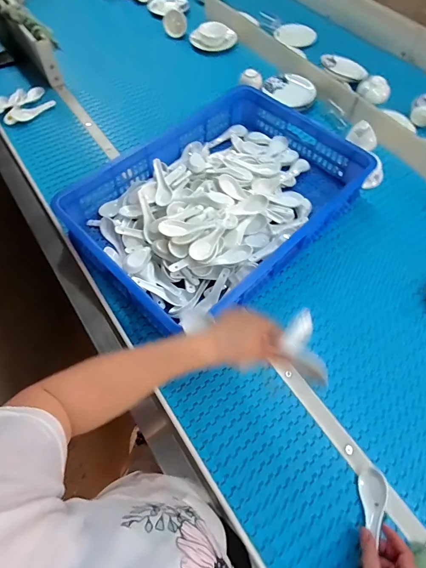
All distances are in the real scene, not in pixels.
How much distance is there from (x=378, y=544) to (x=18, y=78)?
1.510 m

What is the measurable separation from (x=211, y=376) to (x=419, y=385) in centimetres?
37.1

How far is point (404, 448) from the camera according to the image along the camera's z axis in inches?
21.13

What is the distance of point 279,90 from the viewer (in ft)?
3.181

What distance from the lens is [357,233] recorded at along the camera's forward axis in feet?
2.464

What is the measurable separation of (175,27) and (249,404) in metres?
1.212

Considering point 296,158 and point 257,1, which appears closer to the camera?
point 296,158

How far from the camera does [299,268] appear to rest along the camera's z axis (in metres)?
0.698

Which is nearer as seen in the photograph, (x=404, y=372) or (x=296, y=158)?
(x=404, y=372)

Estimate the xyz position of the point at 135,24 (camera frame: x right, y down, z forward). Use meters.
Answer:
(-0.296, -0.997, 1.259)

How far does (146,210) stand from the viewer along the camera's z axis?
68.4 centimetres

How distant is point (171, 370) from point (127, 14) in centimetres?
153.2

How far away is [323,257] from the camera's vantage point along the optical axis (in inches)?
28.09

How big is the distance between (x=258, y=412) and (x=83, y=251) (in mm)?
478

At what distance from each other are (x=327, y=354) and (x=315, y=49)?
44.51 inches

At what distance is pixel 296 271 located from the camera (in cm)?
69.4

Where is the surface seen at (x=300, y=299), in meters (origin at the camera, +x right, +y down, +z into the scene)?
(0.177, 0.031, 0.662)

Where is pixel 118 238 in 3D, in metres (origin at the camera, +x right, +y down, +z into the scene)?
(-0.204, -0.099, 0.709)

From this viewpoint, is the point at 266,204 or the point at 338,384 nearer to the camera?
the point at 338,384

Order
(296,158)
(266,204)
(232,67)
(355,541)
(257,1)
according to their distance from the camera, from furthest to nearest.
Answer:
(257,1) → (232,67) → (296,158) → (266,204) → (355,541)

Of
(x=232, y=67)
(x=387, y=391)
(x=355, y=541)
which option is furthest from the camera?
(x=232, y=67)

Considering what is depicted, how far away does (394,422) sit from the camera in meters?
0.556

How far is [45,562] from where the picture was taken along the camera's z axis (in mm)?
175
